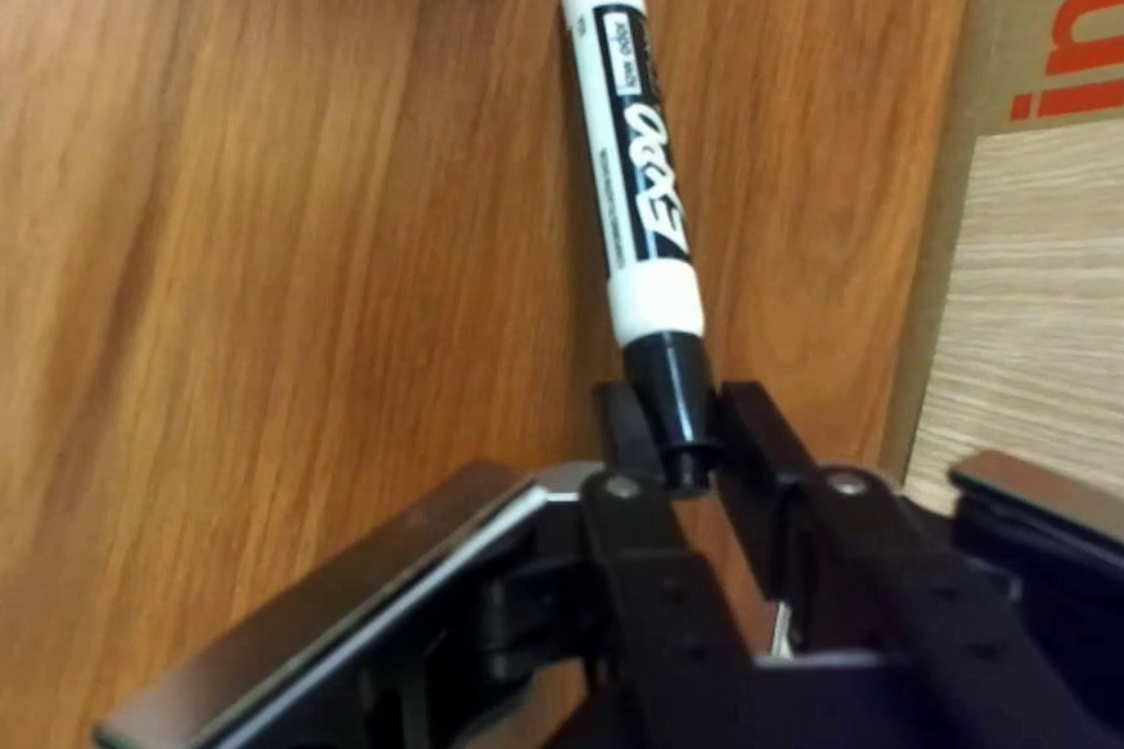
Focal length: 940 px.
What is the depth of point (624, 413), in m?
0.161
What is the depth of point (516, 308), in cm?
21.6
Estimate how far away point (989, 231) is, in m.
0.241
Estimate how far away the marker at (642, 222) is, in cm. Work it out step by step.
Physical size ≈ 1.6 cm
Edges: (602, 230), (683, 215)
Size in pixels = √((683 − 602)² + (230 − 215)²) = 82 px
Depth = focal length × physical size / size in pixels = 940 × 1.6 / 82 = 18.3 cm
